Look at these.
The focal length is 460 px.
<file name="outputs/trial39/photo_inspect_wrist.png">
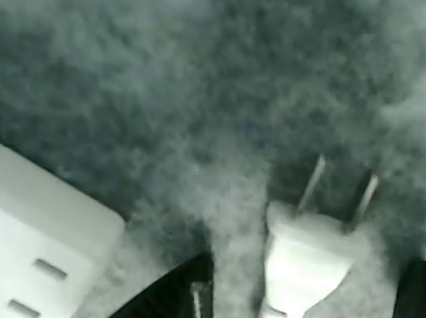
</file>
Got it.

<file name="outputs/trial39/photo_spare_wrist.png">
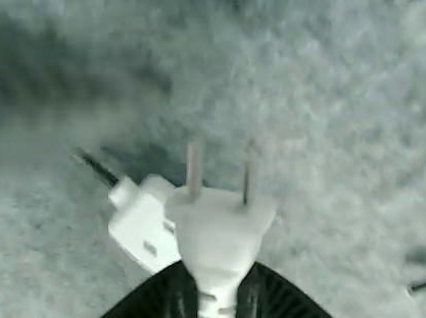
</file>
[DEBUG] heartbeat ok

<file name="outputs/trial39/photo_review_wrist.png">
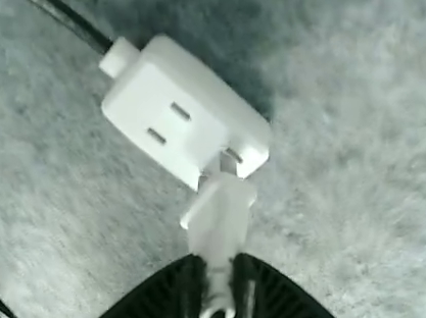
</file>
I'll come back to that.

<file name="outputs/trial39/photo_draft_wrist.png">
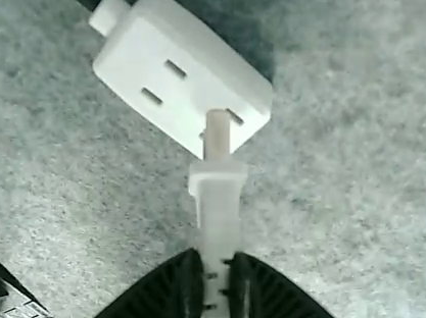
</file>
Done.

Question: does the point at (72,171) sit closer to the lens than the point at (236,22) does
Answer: No

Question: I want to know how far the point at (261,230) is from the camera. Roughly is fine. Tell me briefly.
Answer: 19cm or so.

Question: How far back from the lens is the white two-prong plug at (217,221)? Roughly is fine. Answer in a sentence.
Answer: It's about 12cm away.

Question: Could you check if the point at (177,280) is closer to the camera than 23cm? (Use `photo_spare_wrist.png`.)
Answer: Yes

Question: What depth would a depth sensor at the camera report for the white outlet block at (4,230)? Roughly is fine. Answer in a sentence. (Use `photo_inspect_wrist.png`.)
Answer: That's 9cm.

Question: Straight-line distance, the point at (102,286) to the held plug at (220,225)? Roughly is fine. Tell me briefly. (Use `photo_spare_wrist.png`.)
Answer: Approximately 12cm.

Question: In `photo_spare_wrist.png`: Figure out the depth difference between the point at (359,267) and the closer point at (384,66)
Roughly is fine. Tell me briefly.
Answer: Roughly 3cm.

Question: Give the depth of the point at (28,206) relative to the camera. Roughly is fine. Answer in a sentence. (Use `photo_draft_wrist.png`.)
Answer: It's about 20cm away.

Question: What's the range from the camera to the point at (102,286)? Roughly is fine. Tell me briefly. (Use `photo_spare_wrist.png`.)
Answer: 22cm from the camera.

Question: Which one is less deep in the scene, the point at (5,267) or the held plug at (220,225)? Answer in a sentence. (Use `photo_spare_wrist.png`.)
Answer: The closer one is the held plug at (220,225).

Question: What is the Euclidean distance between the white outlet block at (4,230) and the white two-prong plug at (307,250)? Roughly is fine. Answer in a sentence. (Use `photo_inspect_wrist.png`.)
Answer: That's roughly 6cm.

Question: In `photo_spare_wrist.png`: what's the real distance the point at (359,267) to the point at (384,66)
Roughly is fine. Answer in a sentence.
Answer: That's roughly 9cm.

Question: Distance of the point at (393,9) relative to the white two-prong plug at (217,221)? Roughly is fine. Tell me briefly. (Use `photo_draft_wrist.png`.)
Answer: Somewhere around 8cm.

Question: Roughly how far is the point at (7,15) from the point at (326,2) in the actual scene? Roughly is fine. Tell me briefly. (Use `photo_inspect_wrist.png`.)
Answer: About 6cm apart.

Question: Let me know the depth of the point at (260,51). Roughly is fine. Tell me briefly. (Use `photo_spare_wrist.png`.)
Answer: Close to 18cm.

